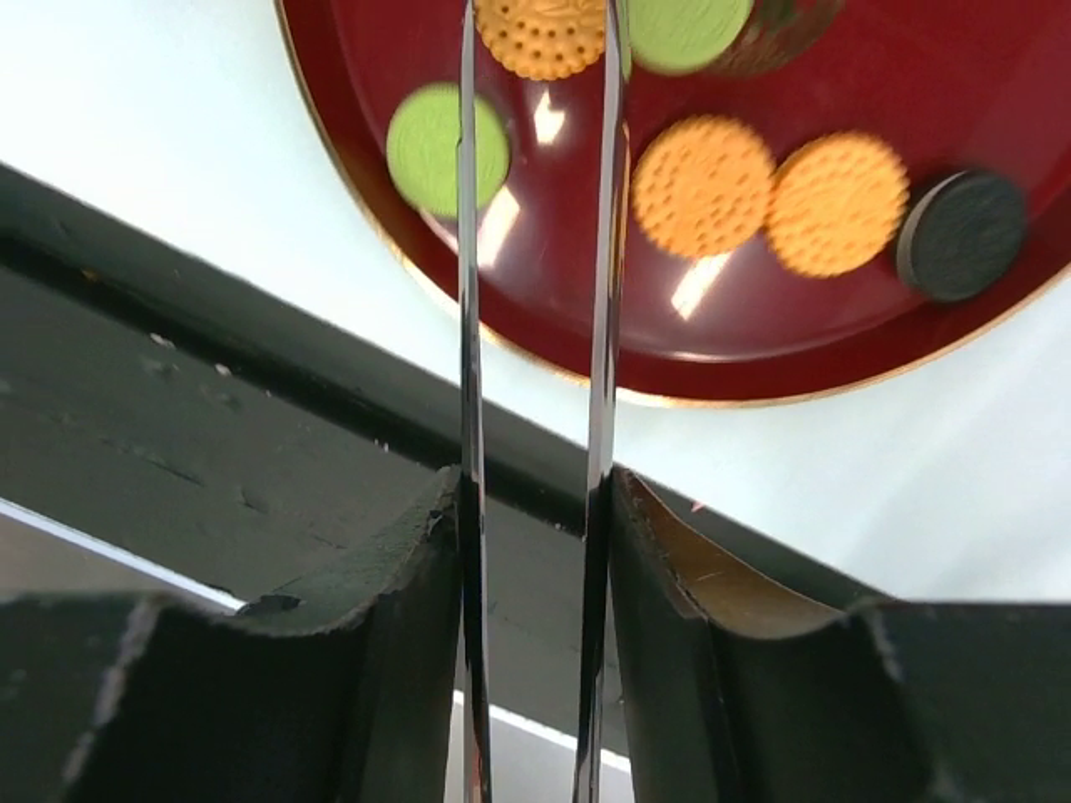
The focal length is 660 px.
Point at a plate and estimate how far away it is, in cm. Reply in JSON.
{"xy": [961, 82], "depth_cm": 22.1}
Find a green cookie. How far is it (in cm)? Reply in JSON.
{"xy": [678, 34], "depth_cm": 21.3}
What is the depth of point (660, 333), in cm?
26.2
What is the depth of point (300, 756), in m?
0.06
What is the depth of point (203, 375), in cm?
28.7
